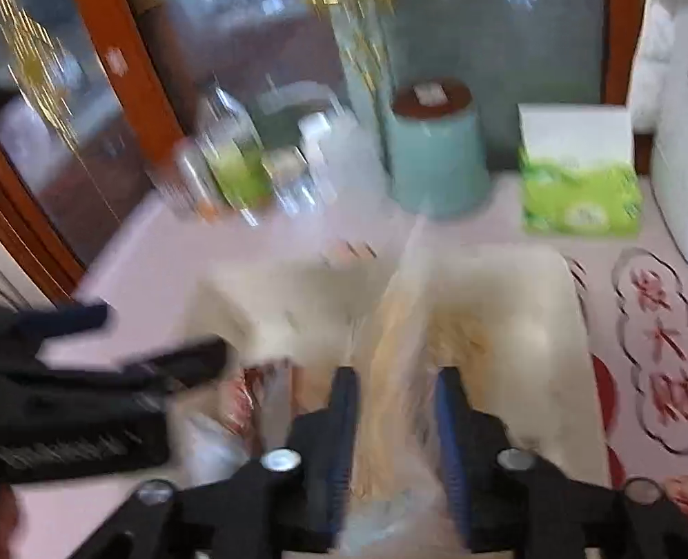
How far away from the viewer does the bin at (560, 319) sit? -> 287 mm
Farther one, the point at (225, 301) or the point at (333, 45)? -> The point at (333, 45)
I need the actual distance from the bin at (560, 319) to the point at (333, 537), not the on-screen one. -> 276 mm
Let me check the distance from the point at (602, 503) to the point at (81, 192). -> 1044 mm
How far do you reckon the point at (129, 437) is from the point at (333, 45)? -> 485 mm
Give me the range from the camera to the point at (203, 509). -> 68 mm
